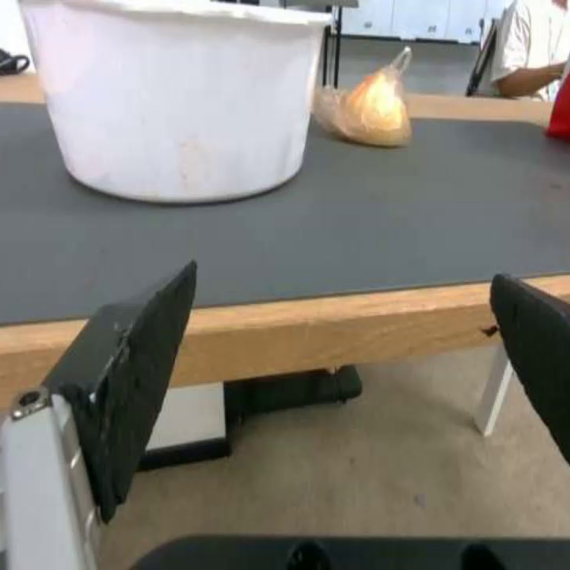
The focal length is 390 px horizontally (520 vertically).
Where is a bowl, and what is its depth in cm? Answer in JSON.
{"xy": [179, 96], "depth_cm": 22.7}
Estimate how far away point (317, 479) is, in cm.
108.6
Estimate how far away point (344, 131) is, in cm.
43.1
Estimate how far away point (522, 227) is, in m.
0.29
